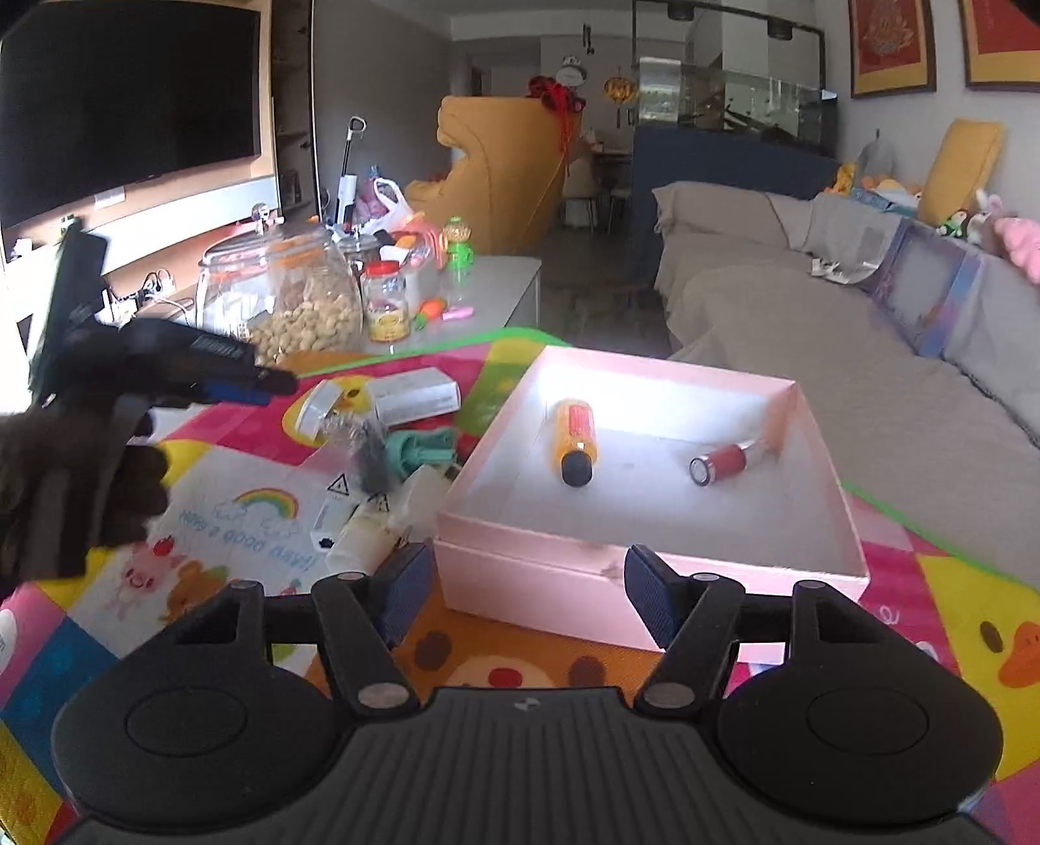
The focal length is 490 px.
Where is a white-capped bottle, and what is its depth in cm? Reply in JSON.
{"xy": [325, 407], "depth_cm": 36.2}
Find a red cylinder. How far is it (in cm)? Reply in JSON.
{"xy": [728, 460], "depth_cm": 32.4}
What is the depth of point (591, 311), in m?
1.861
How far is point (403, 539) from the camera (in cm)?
26.3
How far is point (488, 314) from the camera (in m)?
0.998
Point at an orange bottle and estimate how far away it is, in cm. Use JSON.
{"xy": [576, 436], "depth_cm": 33.9}
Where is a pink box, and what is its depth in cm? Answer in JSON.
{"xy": [650, 371], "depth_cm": 34.9}
